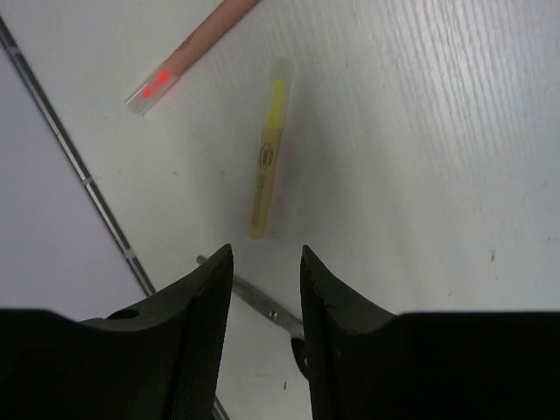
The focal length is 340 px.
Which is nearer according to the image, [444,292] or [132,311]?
[132,311]

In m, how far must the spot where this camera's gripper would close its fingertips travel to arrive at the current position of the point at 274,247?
0.09

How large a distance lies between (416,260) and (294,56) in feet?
0.47

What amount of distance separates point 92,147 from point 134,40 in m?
0.08

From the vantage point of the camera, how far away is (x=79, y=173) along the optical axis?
253 millimetres

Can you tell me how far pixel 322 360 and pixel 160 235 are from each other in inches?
8.42

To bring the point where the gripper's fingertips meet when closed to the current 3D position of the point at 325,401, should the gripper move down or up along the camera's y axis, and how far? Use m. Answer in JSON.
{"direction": "down", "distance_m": 0.022}

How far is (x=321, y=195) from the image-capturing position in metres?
0.22

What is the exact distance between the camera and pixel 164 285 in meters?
0.28

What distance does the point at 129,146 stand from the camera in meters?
0.23

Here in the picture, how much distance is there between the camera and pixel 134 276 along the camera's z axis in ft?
0.92

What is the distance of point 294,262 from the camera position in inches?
9.51

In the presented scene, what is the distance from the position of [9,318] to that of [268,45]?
189mm

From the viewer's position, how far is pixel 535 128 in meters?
0.18

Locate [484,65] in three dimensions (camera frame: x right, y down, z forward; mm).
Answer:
(102, -75, 170)

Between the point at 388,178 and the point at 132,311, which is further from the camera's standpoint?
the point at 388,178

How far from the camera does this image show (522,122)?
0.579 ft

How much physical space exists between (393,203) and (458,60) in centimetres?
8.3

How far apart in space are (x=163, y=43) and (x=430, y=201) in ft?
0.61

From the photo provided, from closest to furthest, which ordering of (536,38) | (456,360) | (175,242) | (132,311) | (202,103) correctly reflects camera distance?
(456,360)
(132,311)
(536,38)
(202,103)
(175,242)

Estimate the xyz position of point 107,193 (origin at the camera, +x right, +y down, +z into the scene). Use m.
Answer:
(-0.130, -0.016, 0.256)

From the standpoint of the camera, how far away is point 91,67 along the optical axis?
0.22 metres

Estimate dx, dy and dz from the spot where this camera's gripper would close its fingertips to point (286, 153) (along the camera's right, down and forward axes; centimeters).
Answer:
(1.0, -5.5, 6.2)

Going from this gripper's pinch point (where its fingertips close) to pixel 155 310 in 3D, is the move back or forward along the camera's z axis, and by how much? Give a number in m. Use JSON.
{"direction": "back", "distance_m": 0.070}

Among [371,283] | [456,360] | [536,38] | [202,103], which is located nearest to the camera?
[456,360]

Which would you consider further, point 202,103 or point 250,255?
point 250,255

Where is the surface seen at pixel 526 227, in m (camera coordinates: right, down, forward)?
(0.143, 0.007, 0.197)
